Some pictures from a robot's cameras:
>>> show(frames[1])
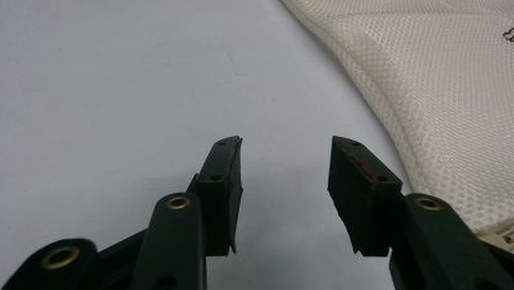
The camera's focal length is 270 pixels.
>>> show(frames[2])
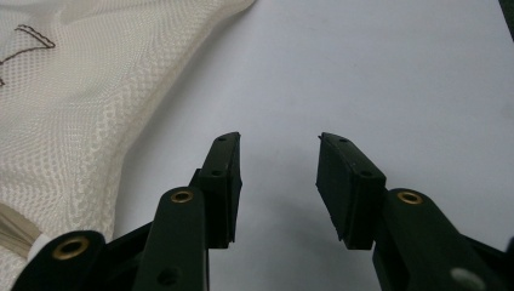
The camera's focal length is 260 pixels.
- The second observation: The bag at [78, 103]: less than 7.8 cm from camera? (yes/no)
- No
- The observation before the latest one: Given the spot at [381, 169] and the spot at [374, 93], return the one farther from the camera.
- The spot at [374, 93]
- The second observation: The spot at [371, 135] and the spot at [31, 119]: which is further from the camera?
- The spot at [31, 119]
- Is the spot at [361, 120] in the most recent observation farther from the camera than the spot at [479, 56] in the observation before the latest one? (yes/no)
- No
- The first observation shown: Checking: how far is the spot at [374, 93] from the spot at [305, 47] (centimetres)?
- About 6.7 cm
